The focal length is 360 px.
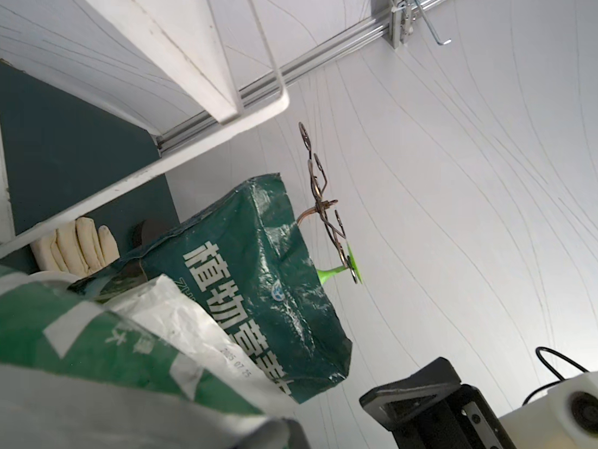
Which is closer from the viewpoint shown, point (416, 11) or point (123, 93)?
point (123, 93)

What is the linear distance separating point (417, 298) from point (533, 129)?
0.360m

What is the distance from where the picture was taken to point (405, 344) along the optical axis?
749 millimetres

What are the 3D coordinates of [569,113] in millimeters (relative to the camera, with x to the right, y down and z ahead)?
(482, -186, 721)

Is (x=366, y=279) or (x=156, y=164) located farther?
(x=366, y=279)

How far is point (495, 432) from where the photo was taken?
252mm

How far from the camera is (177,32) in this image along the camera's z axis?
0.132 meters

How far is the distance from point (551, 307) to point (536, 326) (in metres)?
0.040

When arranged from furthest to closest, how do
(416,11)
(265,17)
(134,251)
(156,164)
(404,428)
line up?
(416,11) > (265,17) > (134,251) > (404,428) > (156,164)

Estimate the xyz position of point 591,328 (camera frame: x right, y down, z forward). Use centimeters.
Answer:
(50.5, 17.1, 69.2)

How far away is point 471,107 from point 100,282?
28.46 inches

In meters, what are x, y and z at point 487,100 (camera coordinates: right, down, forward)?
(0.355, -0.221, 0.750)

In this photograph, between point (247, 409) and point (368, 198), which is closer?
point (247, 409)

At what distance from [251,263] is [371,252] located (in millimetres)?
510

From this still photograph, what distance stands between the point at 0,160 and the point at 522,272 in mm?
791

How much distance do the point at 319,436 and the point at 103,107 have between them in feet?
2.516

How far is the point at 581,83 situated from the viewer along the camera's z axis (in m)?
0.720

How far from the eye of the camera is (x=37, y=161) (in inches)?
18.56

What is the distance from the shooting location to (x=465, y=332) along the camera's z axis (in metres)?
0.730

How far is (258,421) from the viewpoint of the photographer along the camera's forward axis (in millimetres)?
78

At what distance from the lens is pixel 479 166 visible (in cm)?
74.5

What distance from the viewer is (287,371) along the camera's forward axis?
33.5 centimetres

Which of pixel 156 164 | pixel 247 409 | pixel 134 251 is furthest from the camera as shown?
pixel 134 251
